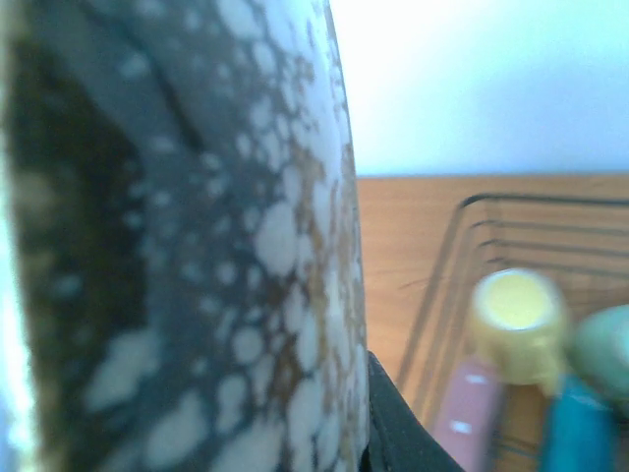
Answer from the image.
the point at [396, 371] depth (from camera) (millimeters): 439
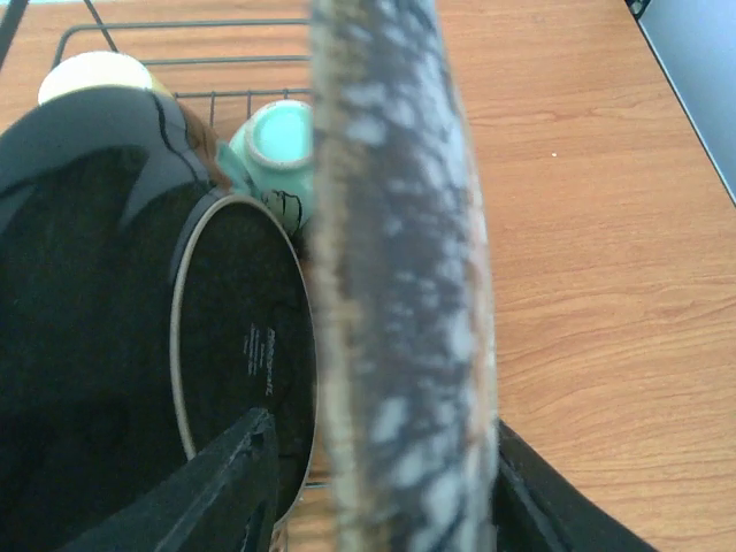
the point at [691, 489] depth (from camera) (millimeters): 275
